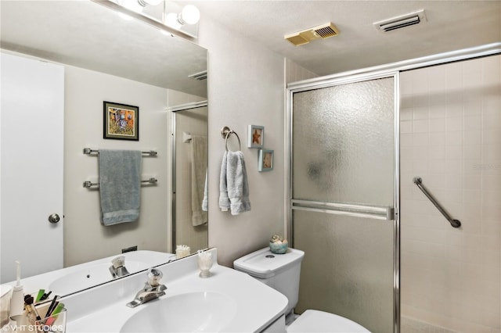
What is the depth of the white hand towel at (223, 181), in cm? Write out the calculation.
Edges: (225, 151), (224, 211)
Actual size ≈ 33.9 cm
Size in pixels = √((225 - 224)² + (211 - 151)²) = 60 px
Focal length ≈ 300 px
Depth = focal length × actual size / size in pixels = 300 × 33.9 / 60 = 169.5 cm
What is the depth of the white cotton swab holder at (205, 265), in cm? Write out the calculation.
Edges: (204, 250), (206, 277)
Actual size ≈ 13.3 cm
Size in pixels = √((206 - 204)² + (277 - 250)²) = 27 px
Depth = focal length × actual size / size in pixels = 300 × 13.3 / 27 = 147.8 cm
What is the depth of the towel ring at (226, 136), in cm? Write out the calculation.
Edges: (224, 126), (240, 150)
Actual size ≈ 17.1 cm
Size in pixels = √((240 - 224)² + (150 - 126)²) = 29 px
Depth = focal length × actual size / size in pixels = 300 × 17.1 / 29 = 176.9 cm
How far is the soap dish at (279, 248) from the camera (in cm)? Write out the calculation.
Edges: (269, 247), (288, 248)
Actual size ≈ 12.2 cm
Size in pixels = √((288 - 269)² + (248 - 247)²) = 19 px
Depth = focal length × actual size / size in pixels = 300 × 12.2 / 19 = 192.6 cm
